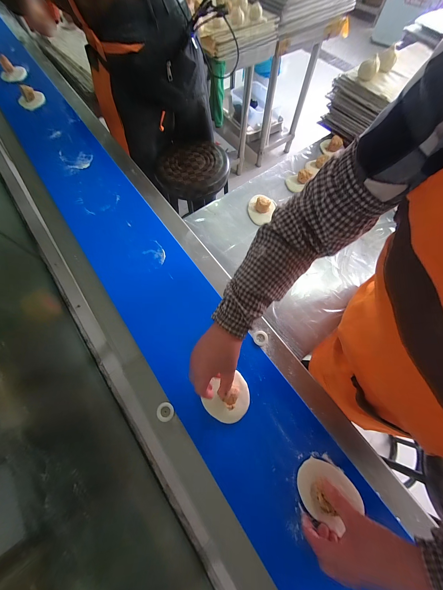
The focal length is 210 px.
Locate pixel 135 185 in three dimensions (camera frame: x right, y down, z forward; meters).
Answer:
(-0.246, -0.313, 0.599)

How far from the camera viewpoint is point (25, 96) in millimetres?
725

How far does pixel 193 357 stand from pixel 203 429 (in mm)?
145

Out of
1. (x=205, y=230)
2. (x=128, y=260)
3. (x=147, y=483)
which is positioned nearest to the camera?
(x=128, y=260)

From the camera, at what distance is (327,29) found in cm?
120.8

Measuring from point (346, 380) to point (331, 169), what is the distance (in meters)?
0.43

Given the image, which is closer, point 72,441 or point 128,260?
point 128,260

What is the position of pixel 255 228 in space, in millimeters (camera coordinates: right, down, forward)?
(97, -186, 589)

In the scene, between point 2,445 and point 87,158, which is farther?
point 2,445

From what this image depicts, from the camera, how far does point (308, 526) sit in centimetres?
30.8

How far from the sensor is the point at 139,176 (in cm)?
62.5

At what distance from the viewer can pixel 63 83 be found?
0.82 metres

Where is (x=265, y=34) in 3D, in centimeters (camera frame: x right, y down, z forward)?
(21.2, -126.4, 101.9)

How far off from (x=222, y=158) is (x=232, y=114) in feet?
4.07

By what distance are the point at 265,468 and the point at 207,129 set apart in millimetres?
1157

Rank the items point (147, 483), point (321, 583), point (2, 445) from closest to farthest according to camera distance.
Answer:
point (321, 583) < point (147, 483) < point (2, 445)

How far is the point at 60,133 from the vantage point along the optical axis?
0.69 metres

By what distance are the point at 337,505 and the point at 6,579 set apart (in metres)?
1.19

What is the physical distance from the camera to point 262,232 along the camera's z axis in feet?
1.04

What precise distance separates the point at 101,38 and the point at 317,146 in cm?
71.7

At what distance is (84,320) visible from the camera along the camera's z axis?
884 mm

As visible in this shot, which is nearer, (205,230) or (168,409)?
(168,409)

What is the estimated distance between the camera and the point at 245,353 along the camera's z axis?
424 millimetres
